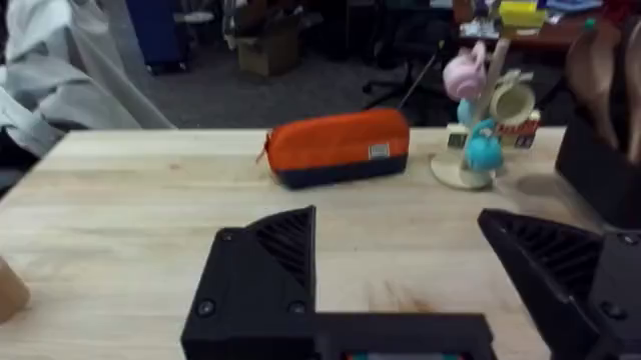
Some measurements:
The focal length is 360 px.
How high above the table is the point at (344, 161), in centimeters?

4.0 centimetres.

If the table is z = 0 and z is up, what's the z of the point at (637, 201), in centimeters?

8.3 centimetres.

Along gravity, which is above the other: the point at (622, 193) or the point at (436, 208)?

The point at (622, 193).

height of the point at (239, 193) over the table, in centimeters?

0.0 centimetres.

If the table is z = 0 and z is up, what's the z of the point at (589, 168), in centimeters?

7.9 centimetres.

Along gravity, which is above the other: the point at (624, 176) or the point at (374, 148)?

The point at (624, 176).

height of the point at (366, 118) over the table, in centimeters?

9.7 centimetres.

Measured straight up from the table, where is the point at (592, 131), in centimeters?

12.5 centimetres.

